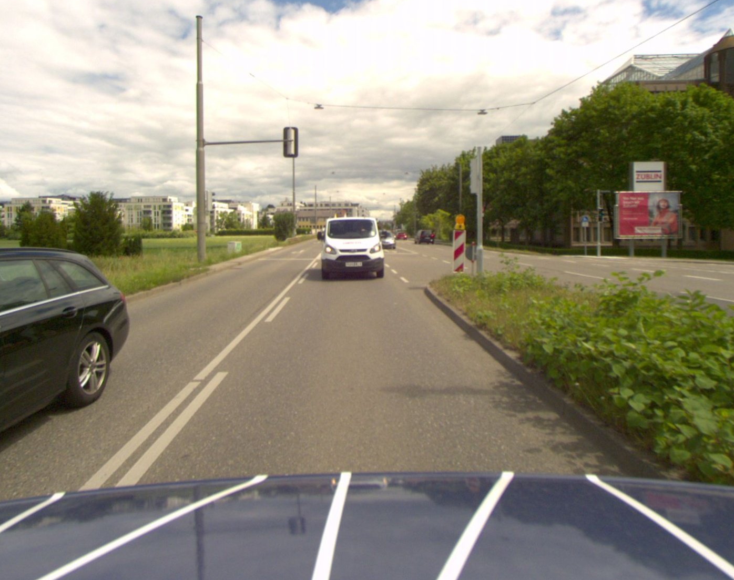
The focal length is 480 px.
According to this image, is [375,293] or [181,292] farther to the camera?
[181,292]

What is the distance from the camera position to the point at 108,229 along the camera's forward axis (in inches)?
1247

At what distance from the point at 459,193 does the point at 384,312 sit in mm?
58447

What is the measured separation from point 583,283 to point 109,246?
1172 inches

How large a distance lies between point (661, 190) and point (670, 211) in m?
1.55

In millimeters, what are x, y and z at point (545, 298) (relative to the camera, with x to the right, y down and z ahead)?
(3062, 116, 8470)

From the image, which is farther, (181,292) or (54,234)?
(54,234)

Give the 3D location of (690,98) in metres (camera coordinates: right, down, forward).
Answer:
(23.42, -13.99, 34.33)

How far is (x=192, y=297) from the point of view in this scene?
39.9ft

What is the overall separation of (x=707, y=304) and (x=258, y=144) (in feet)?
54.2

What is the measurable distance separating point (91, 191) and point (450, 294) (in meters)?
31.0

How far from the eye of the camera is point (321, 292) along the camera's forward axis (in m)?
12.9

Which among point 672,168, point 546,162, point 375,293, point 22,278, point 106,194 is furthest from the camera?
point 546,162

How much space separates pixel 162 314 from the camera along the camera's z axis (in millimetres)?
9799

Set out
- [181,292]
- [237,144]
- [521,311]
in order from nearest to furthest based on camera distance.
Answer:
1. [521,311]
2. [181,292]
3. [237,144]

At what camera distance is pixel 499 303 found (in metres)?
8.61

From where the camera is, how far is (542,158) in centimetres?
4406

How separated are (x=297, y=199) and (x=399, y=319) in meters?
53.4

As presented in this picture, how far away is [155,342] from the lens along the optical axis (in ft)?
24.3

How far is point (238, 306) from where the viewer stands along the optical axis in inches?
427

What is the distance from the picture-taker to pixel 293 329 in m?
8.18

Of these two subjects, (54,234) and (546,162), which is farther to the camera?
(546,162)

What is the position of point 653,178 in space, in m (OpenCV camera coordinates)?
(19.71, -7.80, 33.24)
